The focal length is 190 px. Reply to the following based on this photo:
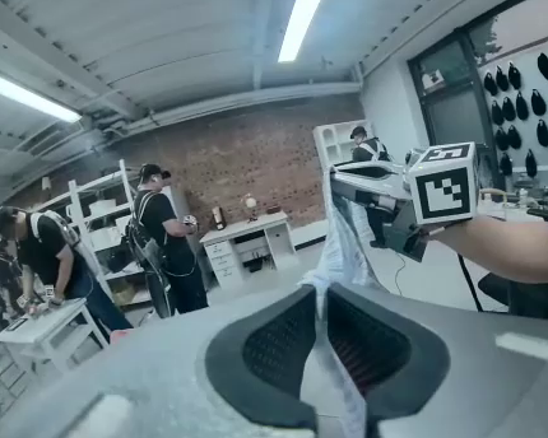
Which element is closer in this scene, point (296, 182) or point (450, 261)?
point (450, 261)

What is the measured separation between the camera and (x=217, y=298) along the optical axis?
7.995 ft

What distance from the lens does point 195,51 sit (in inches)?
64.02

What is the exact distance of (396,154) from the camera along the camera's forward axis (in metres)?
2.526

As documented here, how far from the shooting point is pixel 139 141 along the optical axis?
8.868ft

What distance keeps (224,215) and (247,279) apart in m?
1.028

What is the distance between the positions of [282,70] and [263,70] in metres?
0.305

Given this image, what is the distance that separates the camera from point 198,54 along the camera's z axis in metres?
1.683

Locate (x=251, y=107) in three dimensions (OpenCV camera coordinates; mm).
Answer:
(-415, -1753, 2784)

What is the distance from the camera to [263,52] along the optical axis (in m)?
1.700

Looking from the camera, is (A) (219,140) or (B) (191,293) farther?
(A) (219,140)

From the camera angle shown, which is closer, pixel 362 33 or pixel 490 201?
pixel 490 201

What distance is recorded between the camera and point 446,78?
138.4 centimetres

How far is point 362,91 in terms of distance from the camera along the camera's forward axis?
2735mm

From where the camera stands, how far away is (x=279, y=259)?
2.882 m

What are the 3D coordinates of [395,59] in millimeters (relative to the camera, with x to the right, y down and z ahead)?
(1631, -2254, 1773)

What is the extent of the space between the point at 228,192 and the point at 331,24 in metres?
2.683

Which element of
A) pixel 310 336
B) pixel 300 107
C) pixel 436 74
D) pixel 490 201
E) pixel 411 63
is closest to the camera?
pixel 310 336

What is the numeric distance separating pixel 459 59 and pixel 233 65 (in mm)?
2885

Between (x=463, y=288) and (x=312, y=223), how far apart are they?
93.38 inches

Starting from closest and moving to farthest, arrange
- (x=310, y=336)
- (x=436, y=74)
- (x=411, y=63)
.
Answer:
(x=310, y=336), (x=436, y=74), (x=411, y=63)

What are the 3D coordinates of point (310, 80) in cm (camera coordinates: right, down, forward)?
(47.7, -210.0, 242.9)

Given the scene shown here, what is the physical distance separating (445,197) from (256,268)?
2982 millimetres
